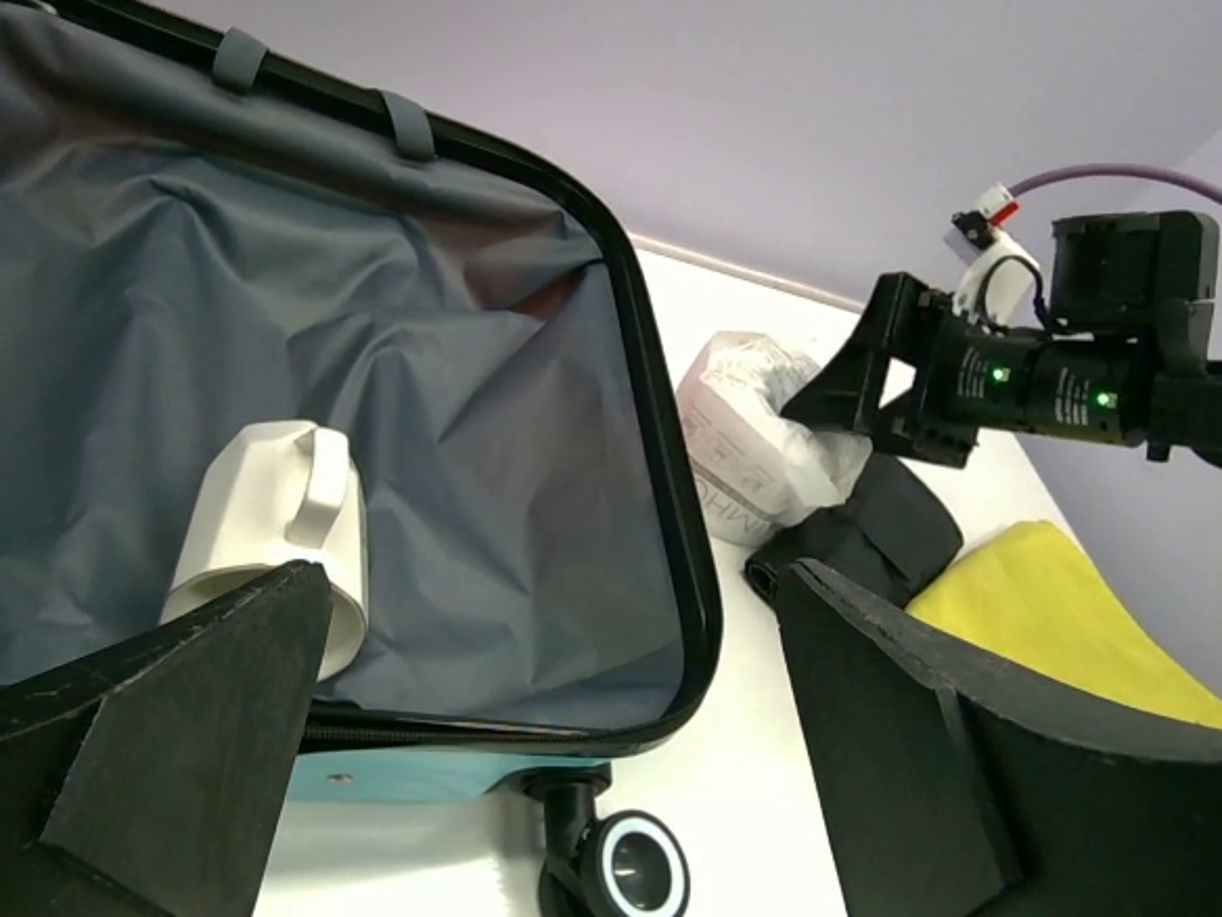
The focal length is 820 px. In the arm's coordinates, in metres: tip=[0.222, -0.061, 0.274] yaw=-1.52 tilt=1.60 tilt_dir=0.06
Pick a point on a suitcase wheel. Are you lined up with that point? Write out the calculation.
Suitcase wheel: at (641, 874)
Where the gripper would land, going straight down: (285, 903)
Error right in the image ≈ 0.147 m
Error up in the image ≈ 0.019 m
Image right, in the arm's axes = (cos(yaw), sin(yaw)) = (cos(-1.52), sin(-1.52)) = (0.051, -0.999)
Image up, in the arm's axes = (-sin(yaw), cos(yaw)) = (0.999, 0.051)
Move = error right × image right + error up × image up = 0.147 × (0.051, -0.999) + 0.019 × (0.999, 0.051) = (0.026, -0.146) m
New position = tip + move = (0.222, -0.061) + (0.026, -0.146) = (0.248, -0.207) m
Length of the move = √(0.026² + (-0.146)²) = 0.148 m
Lined up (within 0.02 m)? 0.148 ≥ 0.02, so no
